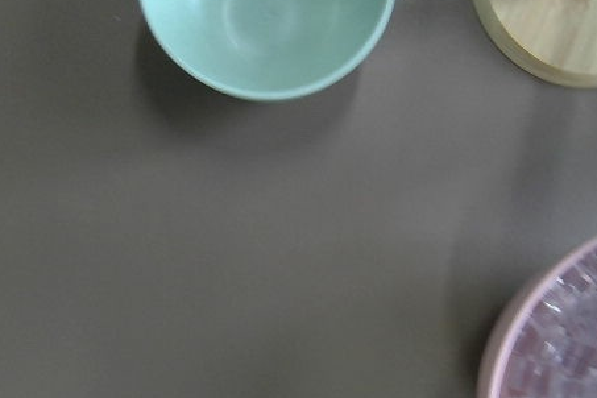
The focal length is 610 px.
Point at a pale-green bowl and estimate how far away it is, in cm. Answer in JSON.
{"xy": [260, 28], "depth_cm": 36.8}
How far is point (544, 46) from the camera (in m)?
0.373
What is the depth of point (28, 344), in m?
0.371
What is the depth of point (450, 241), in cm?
38.3
